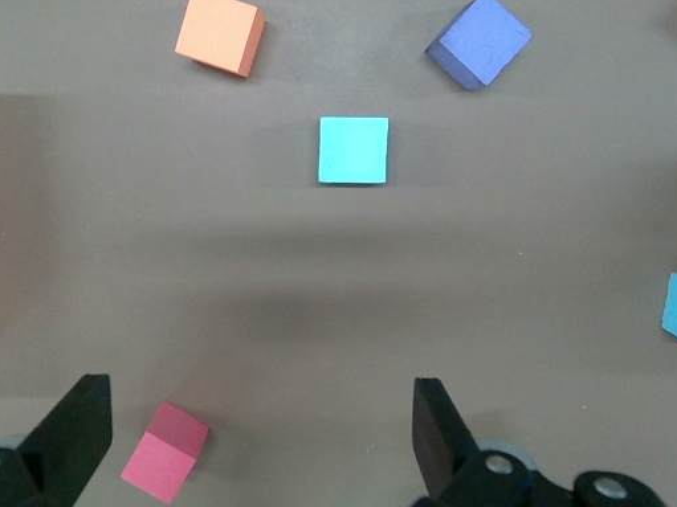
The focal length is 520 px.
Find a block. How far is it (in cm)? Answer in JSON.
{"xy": [223, 27], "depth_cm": 45.0}
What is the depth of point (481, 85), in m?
0.46
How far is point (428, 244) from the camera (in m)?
0.53
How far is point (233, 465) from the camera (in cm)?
57.0
